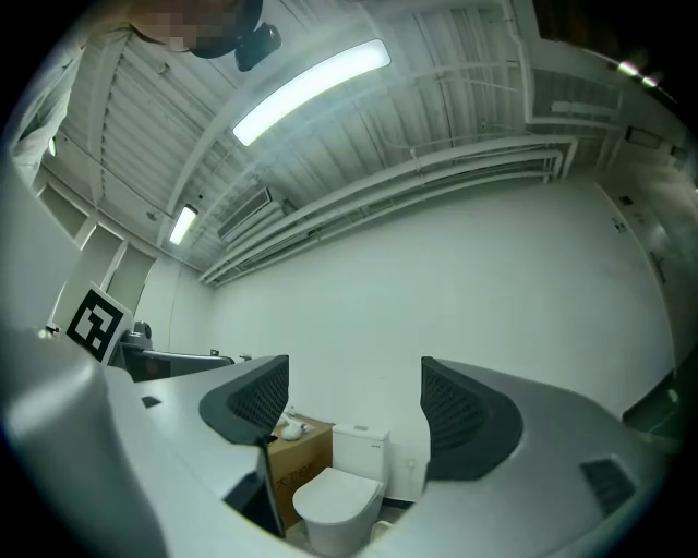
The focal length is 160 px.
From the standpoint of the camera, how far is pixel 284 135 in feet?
3.713

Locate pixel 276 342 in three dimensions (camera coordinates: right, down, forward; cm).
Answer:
(-81.0, 70.0, 163.6)

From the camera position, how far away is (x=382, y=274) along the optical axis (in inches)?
54.79

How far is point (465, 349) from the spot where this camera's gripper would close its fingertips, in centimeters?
112.8

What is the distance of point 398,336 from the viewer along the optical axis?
3.650 feet

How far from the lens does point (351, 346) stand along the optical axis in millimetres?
1243

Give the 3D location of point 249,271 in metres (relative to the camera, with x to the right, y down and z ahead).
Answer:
(-1.684, -0.109, 2.473)

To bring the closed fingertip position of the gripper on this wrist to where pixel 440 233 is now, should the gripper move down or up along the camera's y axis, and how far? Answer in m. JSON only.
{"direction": "up", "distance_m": 0.437}

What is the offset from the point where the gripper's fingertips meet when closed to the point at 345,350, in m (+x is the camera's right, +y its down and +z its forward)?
(-0.040, 0.523, 1.146)

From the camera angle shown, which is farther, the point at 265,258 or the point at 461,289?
the point at 265,258

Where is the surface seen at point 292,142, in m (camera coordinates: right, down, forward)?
(-0.529, -1.242, 1.200)

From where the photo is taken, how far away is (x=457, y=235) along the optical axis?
3.937 ft

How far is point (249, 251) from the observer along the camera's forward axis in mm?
2137

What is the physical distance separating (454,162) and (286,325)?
95.07 inches

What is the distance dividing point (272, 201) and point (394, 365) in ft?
6.005

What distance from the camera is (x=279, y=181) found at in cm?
155.9

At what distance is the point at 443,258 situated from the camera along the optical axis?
1187mm

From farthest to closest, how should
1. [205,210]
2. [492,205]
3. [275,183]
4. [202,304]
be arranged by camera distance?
[202,304]
[205,210]
[275,183]
[492,205]

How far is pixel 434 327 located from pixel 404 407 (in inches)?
22.39

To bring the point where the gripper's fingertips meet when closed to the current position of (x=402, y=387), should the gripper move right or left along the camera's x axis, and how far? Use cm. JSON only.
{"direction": "right", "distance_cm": 35.0}

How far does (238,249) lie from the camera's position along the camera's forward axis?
204.1 centimetres

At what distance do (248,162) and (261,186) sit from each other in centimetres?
31.2

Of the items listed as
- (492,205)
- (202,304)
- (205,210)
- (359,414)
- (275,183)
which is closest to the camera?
(359,414)

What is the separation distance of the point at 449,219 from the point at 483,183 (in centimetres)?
63.2

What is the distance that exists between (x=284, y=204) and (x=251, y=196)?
1.603 ft

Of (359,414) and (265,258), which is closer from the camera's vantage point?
(359,414)

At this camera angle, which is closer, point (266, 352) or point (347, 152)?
point (347, 152)
